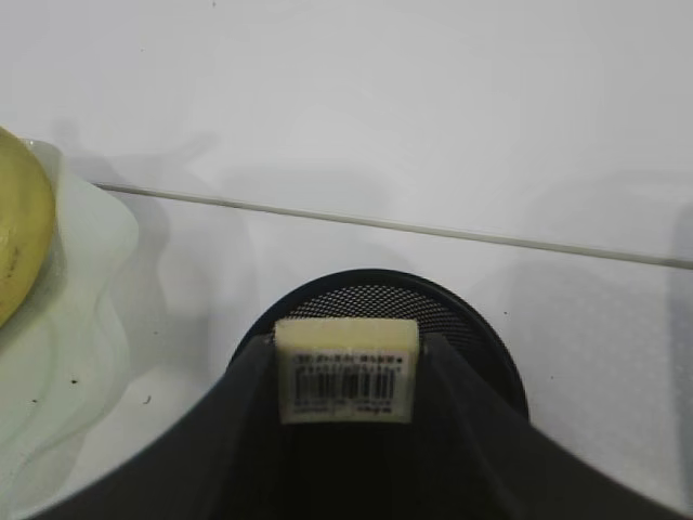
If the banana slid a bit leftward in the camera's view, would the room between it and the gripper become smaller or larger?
Larger.
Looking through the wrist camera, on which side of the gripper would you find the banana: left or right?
Left.
